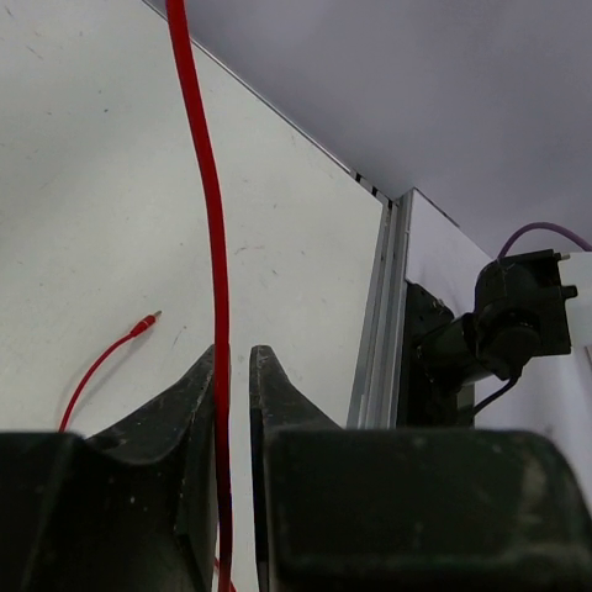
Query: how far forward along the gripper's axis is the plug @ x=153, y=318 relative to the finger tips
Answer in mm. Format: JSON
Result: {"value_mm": 117}
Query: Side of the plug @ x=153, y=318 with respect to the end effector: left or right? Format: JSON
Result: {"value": "left"}
